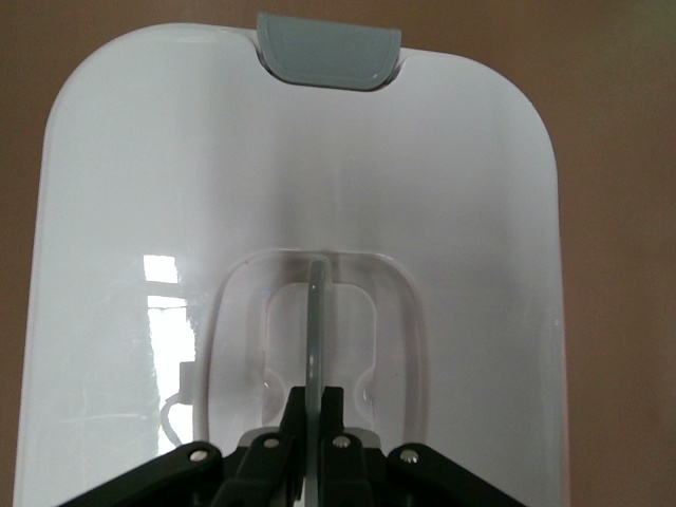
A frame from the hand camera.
(1) Report the depth value at point 317,341. Report lengths in inches.
Solution: around 6.5 inches
(2) please estimate depth for point 377,255
Report lengths in inches.
Solution: around 7.8 inches
(3) Given point 47,227 and point 529,462, return the one closer to the camera.
Solution: point 47,227
